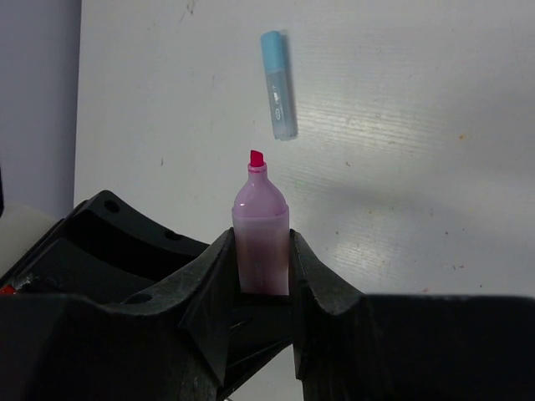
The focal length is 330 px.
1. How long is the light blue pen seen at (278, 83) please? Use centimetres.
11.9 centimetres
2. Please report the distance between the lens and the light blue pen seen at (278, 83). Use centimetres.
36.4 centimetres
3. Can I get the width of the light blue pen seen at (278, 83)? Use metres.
0.023 metres
